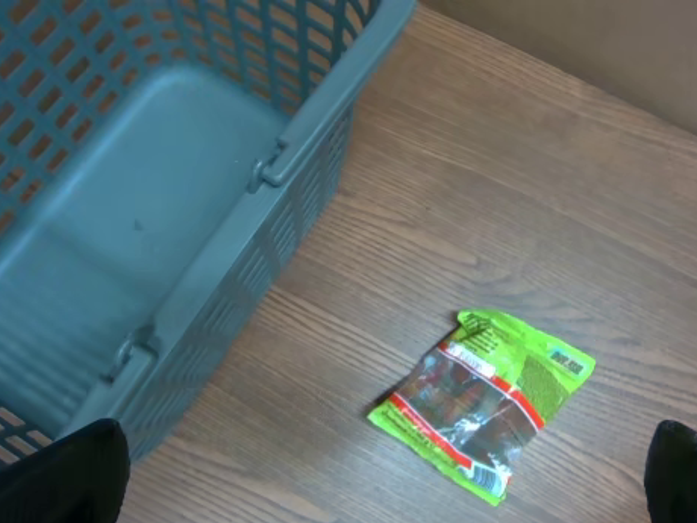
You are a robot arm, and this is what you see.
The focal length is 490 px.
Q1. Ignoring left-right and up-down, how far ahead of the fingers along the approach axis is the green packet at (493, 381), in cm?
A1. About 28.6 cm.

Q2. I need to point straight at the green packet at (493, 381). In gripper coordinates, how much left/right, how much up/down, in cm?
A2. Right by 10.1 cm, down by 20.9 cm.

